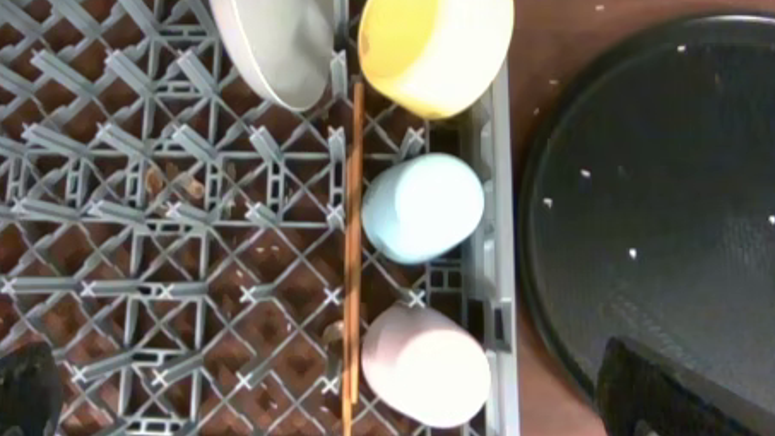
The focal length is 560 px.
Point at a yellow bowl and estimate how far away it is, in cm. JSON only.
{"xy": [437, 28], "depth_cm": 35.0}
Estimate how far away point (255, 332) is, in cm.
43.5
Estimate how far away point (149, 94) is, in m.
0.46
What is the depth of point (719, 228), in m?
0.43
